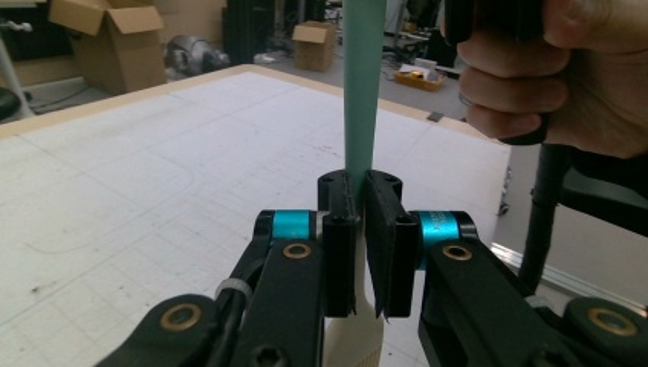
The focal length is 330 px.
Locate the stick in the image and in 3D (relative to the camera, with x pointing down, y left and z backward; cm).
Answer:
(362,92), at (-2.4, -1.0, -8.7)

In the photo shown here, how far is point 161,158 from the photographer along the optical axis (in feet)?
1.212

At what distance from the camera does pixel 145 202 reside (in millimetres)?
305

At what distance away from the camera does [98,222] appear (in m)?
0.278

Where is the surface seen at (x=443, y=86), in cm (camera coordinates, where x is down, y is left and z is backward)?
(-85.7, -105.7, -292.0)

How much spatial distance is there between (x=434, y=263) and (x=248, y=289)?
0.125ft

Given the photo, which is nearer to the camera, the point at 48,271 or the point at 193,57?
the point at 48,271

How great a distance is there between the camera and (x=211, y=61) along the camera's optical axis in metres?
2.376

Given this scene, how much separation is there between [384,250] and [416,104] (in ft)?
8.288

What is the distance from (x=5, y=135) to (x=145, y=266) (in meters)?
0.294

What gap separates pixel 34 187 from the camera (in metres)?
0.308

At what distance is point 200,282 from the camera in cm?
23.8

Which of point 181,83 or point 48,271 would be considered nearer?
point 48,271

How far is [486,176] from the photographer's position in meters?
0.406

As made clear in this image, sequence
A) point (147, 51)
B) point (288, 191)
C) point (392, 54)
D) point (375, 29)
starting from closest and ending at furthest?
1. point (375, 29)
2. point (288, 191)
3. point (147, 51)
4. point (392, 54)

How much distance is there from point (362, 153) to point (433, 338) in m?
0.051

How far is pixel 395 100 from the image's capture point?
2495 mm

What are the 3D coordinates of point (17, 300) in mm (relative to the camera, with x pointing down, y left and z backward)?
(76, 198, -213)
